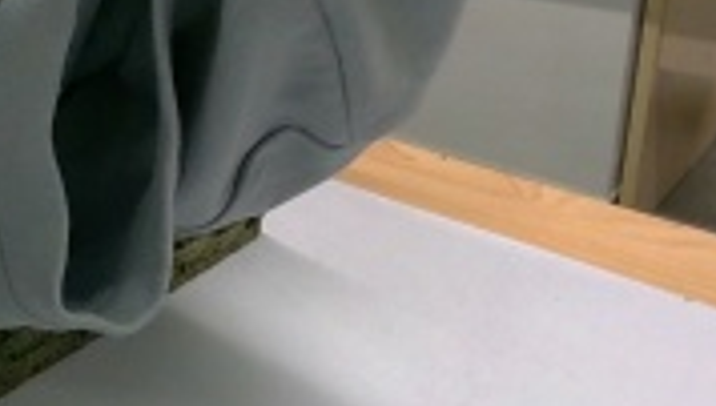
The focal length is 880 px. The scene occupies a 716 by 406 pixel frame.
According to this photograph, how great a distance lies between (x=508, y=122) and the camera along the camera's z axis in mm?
1531

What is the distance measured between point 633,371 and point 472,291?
0.07 metres

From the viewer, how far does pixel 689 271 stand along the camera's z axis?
43.7cm

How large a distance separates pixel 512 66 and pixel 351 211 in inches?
42.88

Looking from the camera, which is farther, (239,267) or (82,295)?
(239,267)

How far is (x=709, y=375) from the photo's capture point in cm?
33.9

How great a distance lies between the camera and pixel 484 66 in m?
1.51

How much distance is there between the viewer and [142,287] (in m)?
0.19

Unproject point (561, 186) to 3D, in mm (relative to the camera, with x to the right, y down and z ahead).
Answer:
(336, -28, 1526)

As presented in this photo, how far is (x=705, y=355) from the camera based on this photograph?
0.35m

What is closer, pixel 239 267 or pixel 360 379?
pixel 360 379

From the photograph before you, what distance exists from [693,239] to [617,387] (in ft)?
0.51

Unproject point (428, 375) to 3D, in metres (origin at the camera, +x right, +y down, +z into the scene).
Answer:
(0.025, 0.065, 0.339)

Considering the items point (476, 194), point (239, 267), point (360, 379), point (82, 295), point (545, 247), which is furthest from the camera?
point (476, 194)

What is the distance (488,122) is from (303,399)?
126.6cm

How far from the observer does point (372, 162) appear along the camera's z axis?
1.761 ft

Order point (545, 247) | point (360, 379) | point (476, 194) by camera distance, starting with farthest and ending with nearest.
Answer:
point (476, 194) → point (545, 247) → point (360, 379)

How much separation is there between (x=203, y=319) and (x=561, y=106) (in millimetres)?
1186

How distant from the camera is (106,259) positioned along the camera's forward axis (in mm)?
188

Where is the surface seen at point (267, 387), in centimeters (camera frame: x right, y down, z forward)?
(-3.5, 7.0, 33.1)

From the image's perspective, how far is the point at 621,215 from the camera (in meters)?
0.48

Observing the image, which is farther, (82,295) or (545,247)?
(545,247)

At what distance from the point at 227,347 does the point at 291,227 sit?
9.6cm
